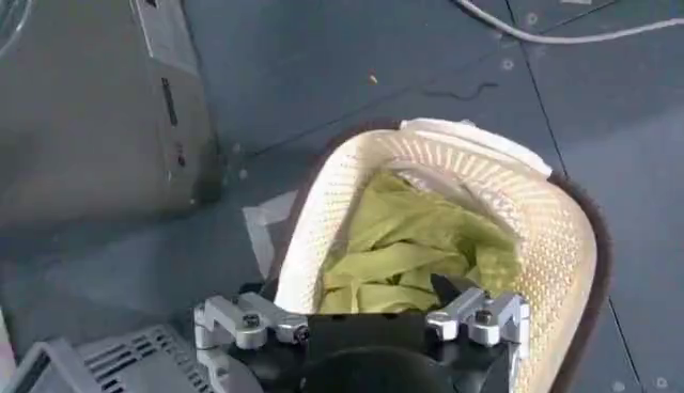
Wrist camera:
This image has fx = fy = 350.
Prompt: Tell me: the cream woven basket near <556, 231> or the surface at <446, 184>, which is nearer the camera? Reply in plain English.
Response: The cream woven basket near <556, 231> is closest.

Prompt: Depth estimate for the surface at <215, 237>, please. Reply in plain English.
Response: Depth: 0.648 meters.

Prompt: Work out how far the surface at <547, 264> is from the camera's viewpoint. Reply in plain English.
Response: About 0.393 meters.

